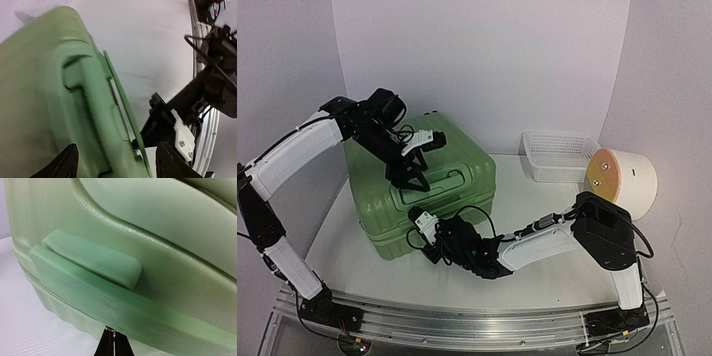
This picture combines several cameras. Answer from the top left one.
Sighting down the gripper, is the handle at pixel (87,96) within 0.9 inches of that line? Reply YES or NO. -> NO
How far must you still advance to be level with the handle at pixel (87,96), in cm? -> 5.8
